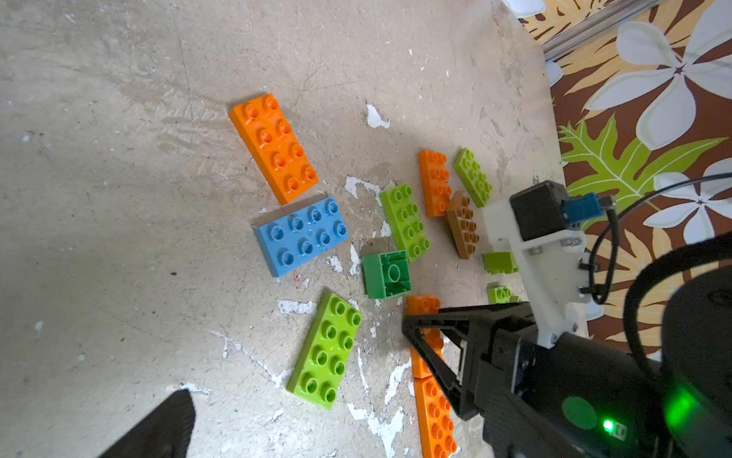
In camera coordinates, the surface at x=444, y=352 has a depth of 29.6 centimetres.
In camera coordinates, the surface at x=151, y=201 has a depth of 15.0 centimetres.
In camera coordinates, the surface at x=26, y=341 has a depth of 11.2 centimetres.
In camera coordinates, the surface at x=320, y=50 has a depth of 24.9 centimetres.
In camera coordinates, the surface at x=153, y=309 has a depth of 14.3 centimetres.
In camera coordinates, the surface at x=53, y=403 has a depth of 11.5 centimetres.
